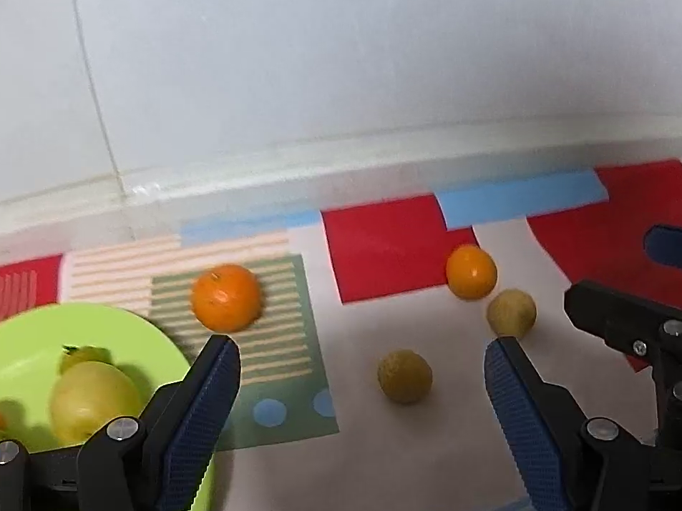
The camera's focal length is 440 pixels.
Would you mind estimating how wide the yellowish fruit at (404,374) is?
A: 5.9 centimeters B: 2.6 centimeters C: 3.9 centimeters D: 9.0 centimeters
B: 2.6 centimeters
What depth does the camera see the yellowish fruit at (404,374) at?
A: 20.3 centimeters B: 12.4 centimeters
A: 20.3 centimeters
